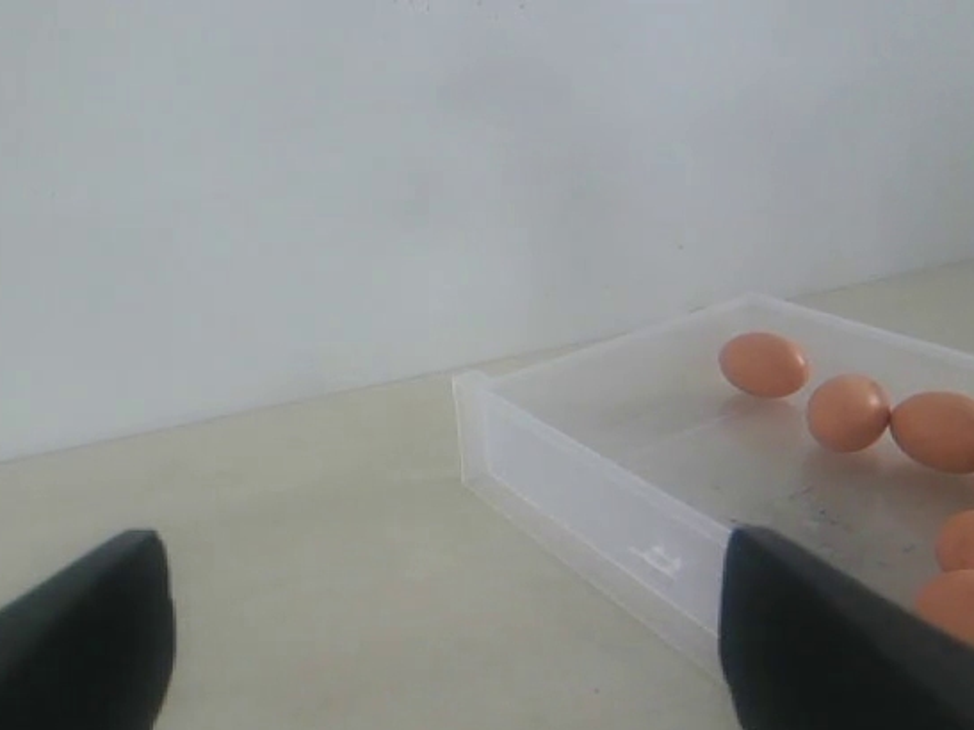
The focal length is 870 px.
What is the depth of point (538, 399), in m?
0.513
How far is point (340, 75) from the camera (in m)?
0.575
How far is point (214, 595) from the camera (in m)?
0.472
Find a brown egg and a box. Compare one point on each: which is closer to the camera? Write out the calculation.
Brown egg: pixel (942, 428), depth ≈ 45.0 cm
Box: pixel (649, 417), depth ≈ 56.6 cm
Comparison: 45.0 < 56.6
Answer: brown egg
